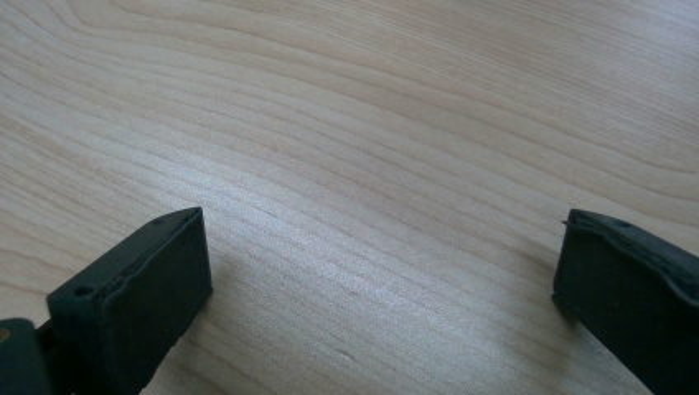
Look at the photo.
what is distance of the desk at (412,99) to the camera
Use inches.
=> 5
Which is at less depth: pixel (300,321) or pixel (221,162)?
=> pixel (300,321)
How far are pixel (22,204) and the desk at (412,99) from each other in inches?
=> 5
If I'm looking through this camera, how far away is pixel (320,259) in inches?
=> 4
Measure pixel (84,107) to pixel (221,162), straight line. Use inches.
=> 2
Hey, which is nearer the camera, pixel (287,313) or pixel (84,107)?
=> pixel (287,313)
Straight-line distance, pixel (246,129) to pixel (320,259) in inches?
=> 2
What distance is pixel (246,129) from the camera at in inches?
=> 5
